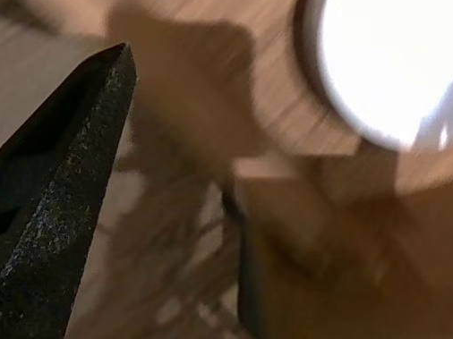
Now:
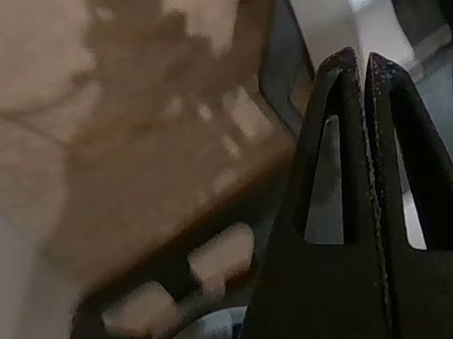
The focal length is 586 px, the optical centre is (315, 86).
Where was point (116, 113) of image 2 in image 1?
[117, 323]
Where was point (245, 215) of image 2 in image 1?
out of view
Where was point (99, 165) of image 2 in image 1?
out of view
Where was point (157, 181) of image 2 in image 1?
out of view
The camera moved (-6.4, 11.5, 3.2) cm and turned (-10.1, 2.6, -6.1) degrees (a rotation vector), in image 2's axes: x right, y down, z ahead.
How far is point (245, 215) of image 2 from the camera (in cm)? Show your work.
In image 1: out of view, so can't triangulate
Depth ≈ 27.6 cm
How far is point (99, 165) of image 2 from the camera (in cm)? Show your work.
In image 1: out of view, so can't triangulate
Depth ≈ 83.8 cm
